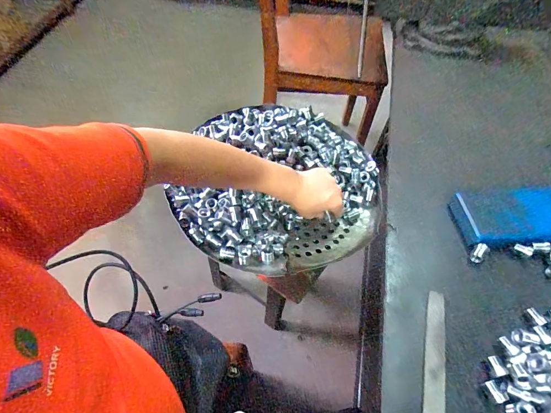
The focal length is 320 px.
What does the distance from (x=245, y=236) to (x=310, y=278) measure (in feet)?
2.231

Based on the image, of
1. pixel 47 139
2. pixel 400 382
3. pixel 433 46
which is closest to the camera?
pixel 47 139

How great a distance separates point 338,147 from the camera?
0.625m

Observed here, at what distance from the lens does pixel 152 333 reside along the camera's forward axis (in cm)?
42.0

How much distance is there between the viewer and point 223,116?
2.083 ft

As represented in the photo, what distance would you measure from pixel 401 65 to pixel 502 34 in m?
0.222

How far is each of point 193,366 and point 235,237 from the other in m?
0.200

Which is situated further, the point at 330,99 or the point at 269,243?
the point at 330,99

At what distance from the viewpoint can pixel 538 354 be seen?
0.377 m

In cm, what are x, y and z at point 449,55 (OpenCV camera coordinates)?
(43.2, -37.3, 85.5)

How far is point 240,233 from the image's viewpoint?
0.500 m

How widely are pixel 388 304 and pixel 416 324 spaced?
1.69 inches

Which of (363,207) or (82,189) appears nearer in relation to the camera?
(82,189)

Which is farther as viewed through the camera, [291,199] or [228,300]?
[228,300]

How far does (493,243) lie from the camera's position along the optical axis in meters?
0.486

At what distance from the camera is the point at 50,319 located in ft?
0.704

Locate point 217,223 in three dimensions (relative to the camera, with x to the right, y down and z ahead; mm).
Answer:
(-96, 29, 504)

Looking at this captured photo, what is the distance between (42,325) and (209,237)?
0.992 feet

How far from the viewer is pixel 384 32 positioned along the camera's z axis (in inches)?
37.39

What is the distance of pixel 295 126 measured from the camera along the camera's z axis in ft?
2.030

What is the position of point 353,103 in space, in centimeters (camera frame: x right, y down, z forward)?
(35.1, -46.2, 151.4)

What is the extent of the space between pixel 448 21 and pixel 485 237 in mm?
606

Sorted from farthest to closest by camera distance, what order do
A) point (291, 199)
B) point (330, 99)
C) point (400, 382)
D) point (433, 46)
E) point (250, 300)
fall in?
point (330, 99) → point (250, 300) → point (433, 46) → point (291, 199) → point (400, 382)
